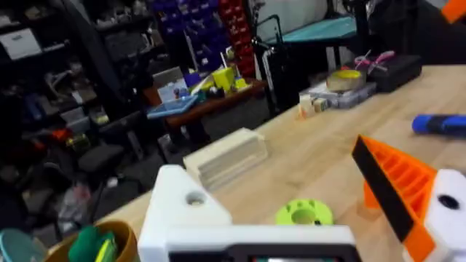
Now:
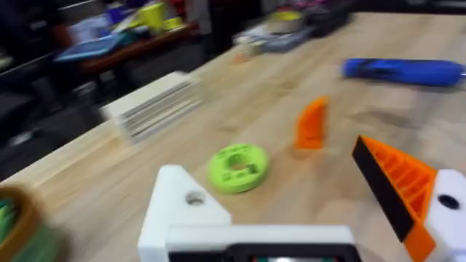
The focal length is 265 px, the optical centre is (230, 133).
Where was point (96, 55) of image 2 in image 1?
[176, 113]
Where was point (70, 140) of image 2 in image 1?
[147, 186]
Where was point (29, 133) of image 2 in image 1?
[116, 178]
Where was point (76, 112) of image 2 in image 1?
[154, 161]
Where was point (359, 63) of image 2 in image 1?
[430, 120]
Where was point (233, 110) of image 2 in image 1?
[297, 165]
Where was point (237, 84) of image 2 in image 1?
[301, 139]
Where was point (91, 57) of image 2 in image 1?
[172, 115]
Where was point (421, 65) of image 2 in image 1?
out of view
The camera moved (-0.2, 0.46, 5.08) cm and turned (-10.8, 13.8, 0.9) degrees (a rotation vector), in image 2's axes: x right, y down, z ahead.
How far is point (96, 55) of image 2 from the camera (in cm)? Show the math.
Same point in image 1: (176, 113)
Lens distortion: small
Corrected for the turn = (176, 113) rotated by (10.8, -13.8, -0.9) degrees = (100, 59)
Shift in x = 100 - 96 = 4 px, too small to triangulate
Depth ≈ 137.4 cm
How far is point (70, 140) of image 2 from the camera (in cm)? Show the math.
Same point in image 1: (147, 186)
Lens distortion: small
Corrected for the turn = (147, 186) rotated by (10.8, -13.8, -0.9) degrees = (73, 140)
Shift in x = 73 - 70 = 3 px, too small to triangulate
Depth ≈ 230.7 cm
